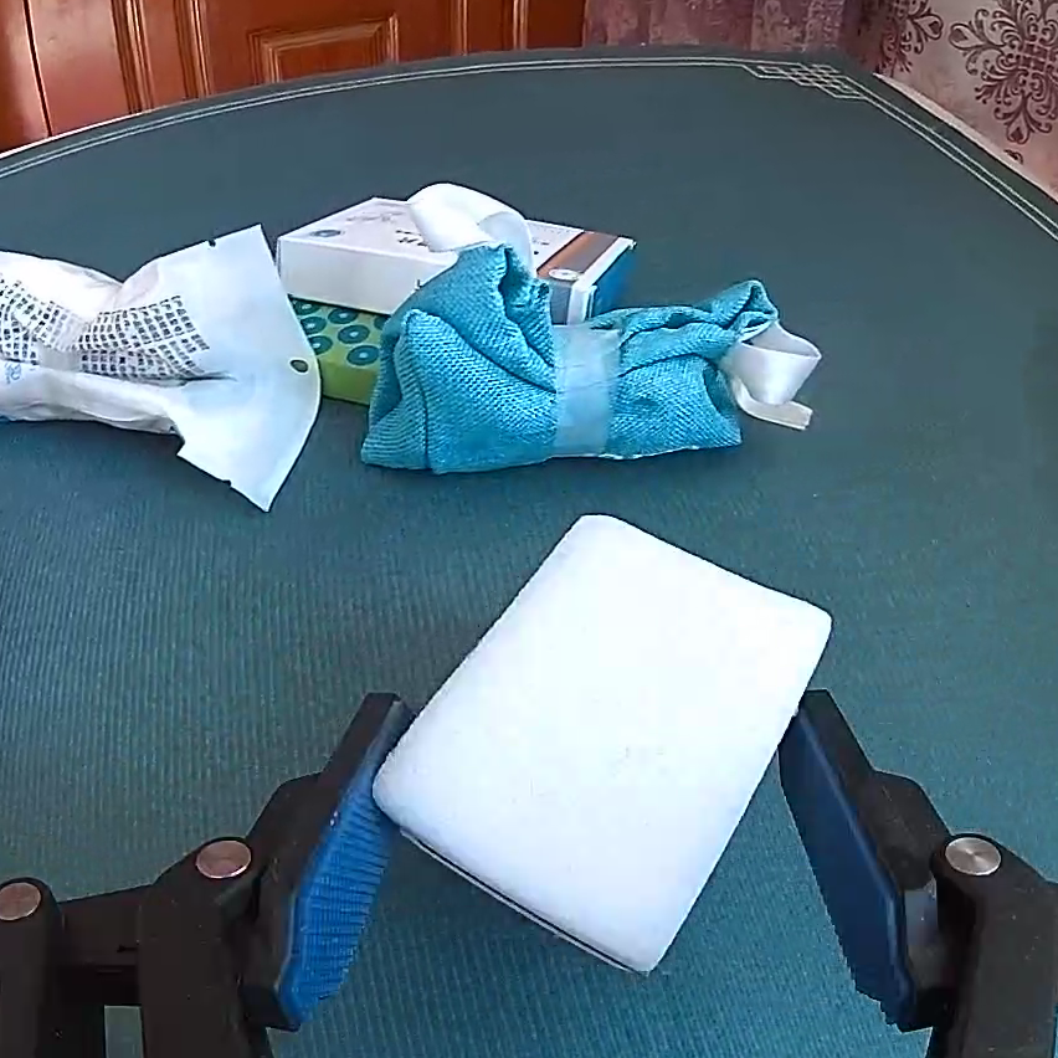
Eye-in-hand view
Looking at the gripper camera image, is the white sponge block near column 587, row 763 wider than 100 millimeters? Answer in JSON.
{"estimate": false}
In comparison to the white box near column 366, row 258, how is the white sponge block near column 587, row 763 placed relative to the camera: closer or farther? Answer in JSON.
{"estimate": "closer"}
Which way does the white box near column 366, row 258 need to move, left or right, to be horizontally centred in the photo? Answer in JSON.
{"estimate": "right"}
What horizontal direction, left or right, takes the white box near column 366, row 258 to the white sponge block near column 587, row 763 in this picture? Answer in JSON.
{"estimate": "right"}
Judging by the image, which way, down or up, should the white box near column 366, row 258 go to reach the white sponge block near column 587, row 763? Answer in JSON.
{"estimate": "down"}
